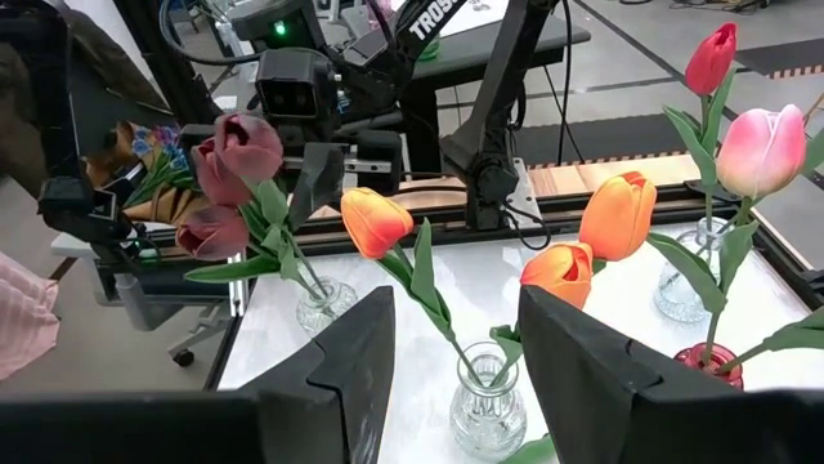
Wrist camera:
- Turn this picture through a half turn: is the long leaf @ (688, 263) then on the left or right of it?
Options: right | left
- left
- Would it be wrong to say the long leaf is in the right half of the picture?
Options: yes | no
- no
